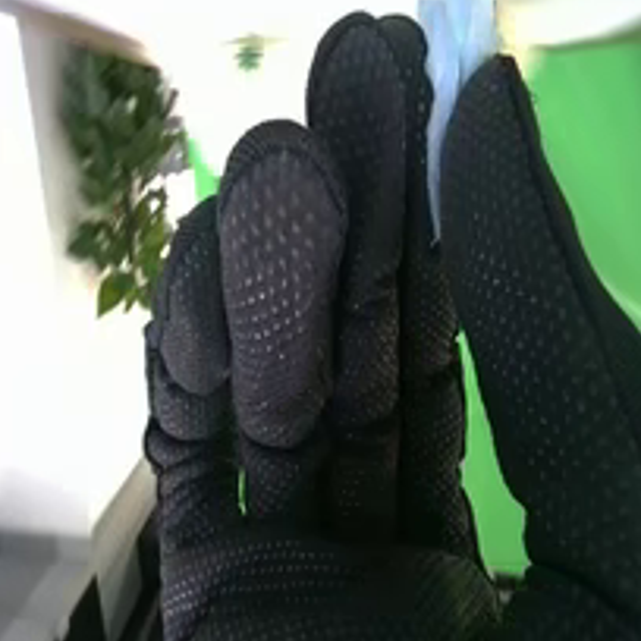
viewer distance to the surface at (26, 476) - 8.9 ft
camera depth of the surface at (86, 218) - 8.9 ft
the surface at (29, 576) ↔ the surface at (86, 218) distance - 5.2 ft
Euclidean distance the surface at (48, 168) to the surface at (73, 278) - 1.6 ft
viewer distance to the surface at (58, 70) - 7.9 ft
